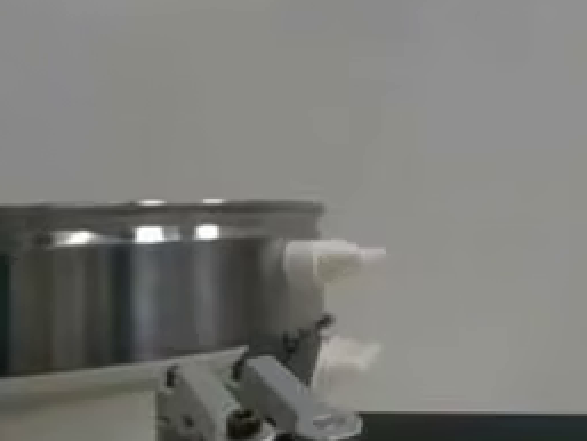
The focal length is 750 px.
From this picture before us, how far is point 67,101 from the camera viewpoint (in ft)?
2.742

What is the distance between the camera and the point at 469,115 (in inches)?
27.85

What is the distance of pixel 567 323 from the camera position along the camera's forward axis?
0.697m

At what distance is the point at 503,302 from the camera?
0.711 metres

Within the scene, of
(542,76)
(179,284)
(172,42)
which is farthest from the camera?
(172,42)

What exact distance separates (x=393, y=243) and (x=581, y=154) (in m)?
0.202

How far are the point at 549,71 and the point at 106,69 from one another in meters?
0.459

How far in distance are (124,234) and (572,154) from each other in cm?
47.7

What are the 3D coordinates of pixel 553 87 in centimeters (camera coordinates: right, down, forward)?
(25.2, -12.8, 69.0)

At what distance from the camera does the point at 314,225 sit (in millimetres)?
442

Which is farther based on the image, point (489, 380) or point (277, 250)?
point (489, 380)

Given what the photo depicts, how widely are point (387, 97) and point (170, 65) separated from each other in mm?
231

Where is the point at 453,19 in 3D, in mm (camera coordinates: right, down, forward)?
(158, -199, 717)

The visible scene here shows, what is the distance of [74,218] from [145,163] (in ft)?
1.511

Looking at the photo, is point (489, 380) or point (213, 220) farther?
point (489, 380)

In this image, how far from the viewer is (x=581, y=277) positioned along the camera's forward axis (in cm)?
69.4

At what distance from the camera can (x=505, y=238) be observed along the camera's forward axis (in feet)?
2.326

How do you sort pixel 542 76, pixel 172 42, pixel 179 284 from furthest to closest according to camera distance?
pixel 172 42
pixel 542 76
pixel 179 284

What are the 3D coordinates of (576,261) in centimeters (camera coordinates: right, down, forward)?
(27.4, 4.1, 69.5)

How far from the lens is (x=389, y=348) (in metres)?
0.740

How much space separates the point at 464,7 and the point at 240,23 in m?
0.228

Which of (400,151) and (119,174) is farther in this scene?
(119,174)

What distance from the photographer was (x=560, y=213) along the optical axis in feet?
2.287
